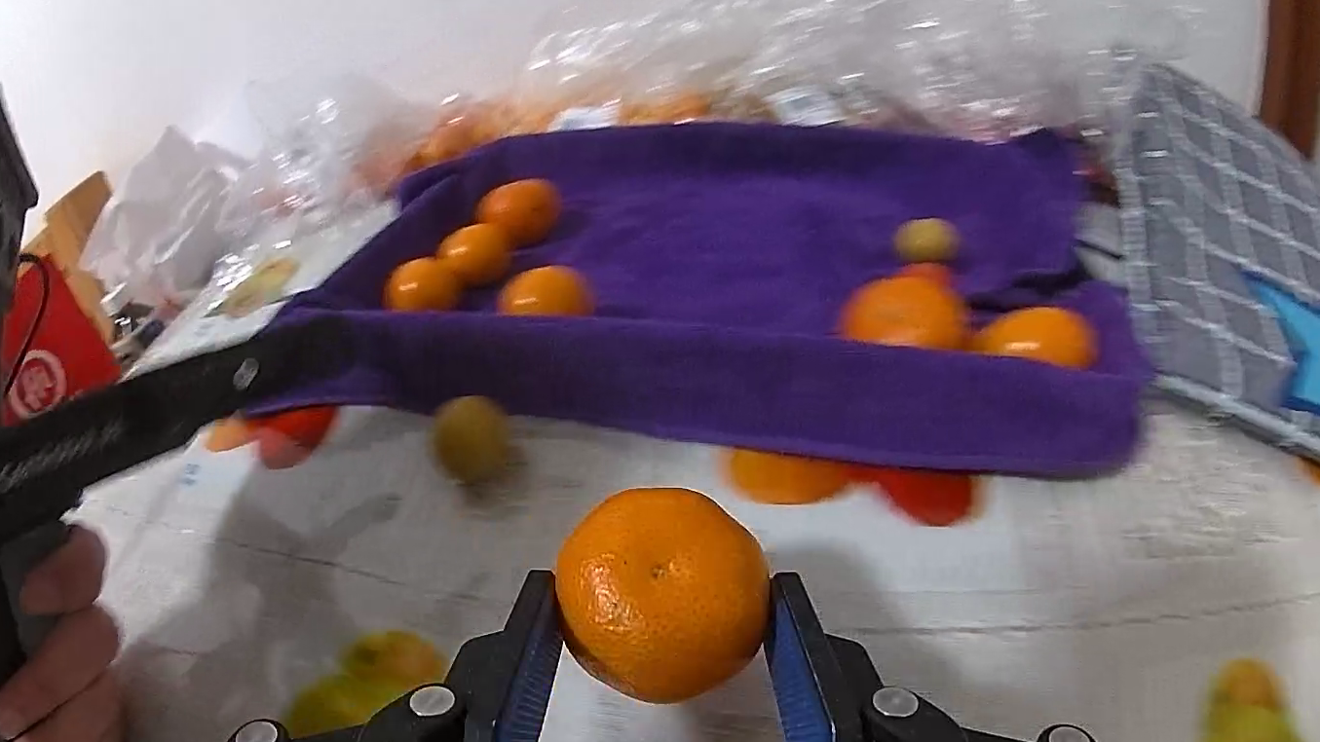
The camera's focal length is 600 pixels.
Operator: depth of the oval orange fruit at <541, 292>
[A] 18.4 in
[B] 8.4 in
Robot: B
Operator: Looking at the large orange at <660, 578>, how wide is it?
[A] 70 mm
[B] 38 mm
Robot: B
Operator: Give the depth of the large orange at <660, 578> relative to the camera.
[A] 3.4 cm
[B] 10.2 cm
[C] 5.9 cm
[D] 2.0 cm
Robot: B
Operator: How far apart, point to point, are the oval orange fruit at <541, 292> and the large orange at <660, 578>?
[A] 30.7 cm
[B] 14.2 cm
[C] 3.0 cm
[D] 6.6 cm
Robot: B
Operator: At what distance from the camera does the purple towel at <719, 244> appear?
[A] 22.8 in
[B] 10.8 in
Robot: B
